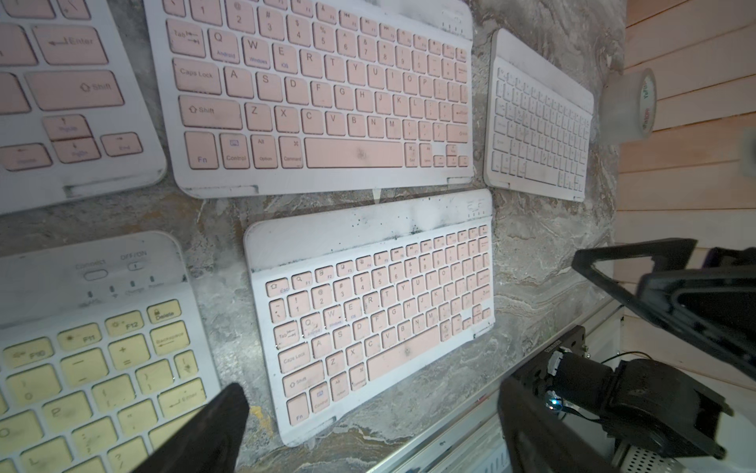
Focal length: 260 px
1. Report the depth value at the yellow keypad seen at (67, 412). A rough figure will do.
12 cm.
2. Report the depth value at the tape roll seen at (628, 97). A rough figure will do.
39 cm.
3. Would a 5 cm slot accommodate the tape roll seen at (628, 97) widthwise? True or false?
False.
